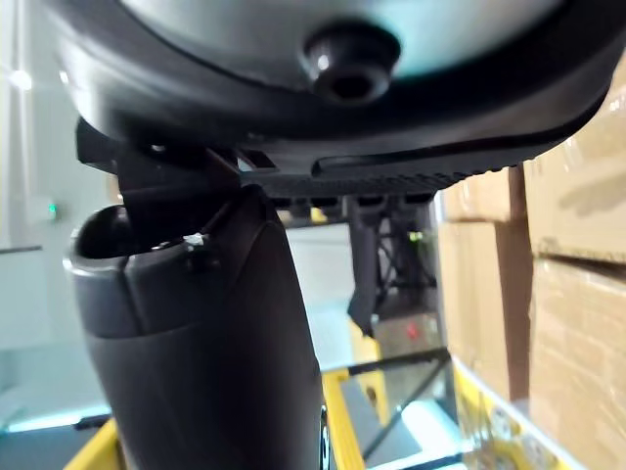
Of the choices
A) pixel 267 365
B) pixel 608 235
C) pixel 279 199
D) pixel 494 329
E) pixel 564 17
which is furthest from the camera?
pixel 494 329

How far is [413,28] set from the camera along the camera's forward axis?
1.69 inches

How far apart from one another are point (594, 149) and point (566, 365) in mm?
223

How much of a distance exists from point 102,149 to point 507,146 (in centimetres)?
9.6

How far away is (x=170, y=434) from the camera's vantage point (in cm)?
5.7

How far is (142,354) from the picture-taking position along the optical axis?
51 millimetres

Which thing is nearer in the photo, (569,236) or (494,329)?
(569,236)

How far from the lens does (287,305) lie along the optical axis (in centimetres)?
7.5

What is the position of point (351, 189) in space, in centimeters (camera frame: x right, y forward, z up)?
(1.1, 9.6, 1.6)

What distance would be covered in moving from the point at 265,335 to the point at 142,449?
3.3 centimetres

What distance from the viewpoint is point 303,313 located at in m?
0.086

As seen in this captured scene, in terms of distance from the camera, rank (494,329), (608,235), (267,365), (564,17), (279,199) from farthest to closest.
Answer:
(494,329)
(608,235)
(279,199)
(267,365)
(564,17)

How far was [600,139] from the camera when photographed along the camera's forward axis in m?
0.267

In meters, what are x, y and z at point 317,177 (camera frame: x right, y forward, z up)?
(0.000, 0.084, 0.018)

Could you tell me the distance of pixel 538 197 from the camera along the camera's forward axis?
1.091 ft

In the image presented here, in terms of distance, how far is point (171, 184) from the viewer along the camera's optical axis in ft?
0.206

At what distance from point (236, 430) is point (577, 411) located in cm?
40.5

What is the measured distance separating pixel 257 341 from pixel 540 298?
0.381 metres

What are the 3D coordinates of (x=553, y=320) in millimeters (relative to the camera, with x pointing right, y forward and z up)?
(256, 322, -88)

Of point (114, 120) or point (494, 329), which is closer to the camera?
point (114, 120)

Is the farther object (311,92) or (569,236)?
(569,236)

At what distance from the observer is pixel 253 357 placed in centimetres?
6.3
